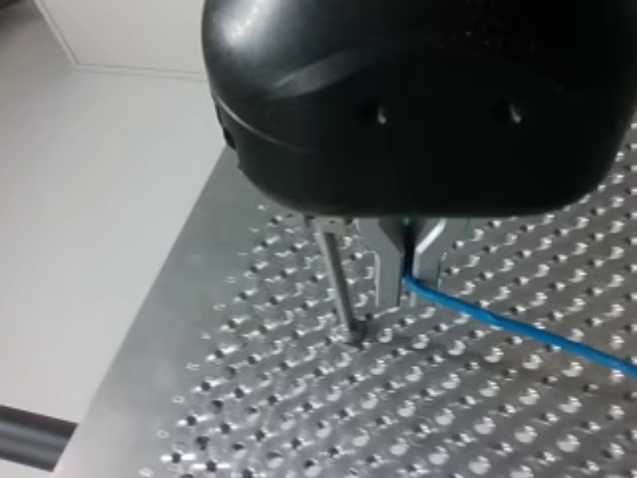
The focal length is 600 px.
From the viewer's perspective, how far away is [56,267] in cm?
138.9

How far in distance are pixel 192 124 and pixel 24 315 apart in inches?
23.70

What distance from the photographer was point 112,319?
4.258ft

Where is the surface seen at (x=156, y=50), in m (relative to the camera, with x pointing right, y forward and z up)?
(-0.418, 1.615, 0.487)

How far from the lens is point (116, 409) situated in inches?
13.43

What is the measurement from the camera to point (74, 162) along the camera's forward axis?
5.146 ft

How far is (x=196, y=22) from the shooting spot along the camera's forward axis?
149.8 cm

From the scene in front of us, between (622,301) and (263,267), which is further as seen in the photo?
(263,267)

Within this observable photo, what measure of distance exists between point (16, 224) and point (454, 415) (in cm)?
141.5

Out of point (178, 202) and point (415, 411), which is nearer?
point (415, 411)

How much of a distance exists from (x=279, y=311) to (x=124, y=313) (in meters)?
1.020

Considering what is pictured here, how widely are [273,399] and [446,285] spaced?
0.391 feet

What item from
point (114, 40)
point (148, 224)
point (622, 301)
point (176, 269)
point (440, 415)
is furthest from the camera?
point (114, 40)

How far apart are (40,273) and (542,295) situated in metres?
1.282

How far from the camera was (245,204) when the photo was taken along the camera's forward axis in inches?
16.55

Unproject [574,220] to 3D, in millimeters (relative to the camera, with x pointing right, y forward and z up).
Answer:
(159, 369, 12)

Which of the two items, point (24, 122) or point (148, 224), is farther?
point (24, 122)

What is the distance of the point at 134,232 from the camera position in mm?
1414

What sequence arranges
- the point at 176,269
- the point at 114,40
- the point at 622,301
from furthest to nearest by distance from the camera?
the point at 114,40
the point at 176,269
the point at 622,301

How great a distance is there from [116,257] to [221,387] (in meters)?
1.115

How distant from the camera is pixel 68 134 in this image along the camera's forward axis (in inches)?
64.09

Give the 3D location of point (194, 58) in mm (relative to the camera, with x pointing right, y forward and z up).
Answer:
(-319, 1598, 464)

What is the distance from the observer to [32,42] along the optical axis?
1903mm
